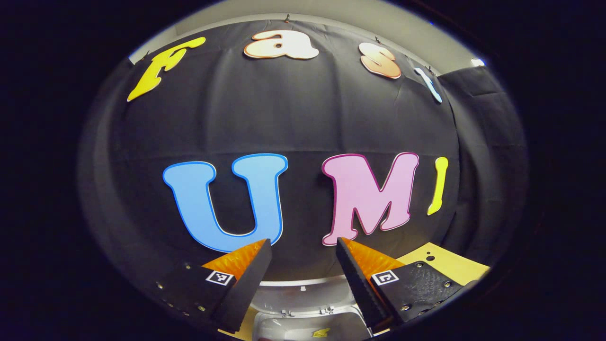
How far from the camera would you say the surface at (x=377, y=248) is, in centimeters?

45.8

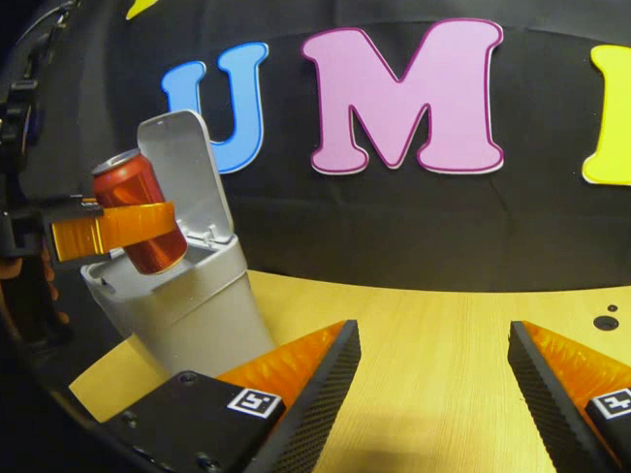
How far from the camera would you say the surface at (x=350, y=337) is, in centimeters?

13.9

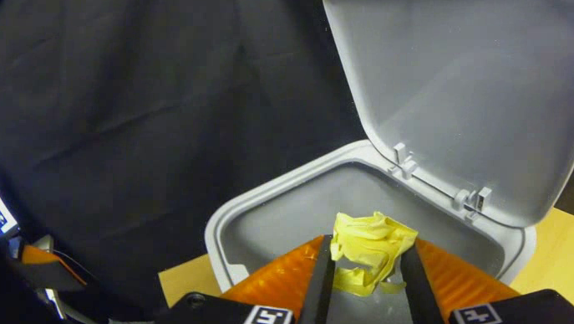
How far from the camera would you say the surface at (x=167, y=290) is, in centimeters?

53.4

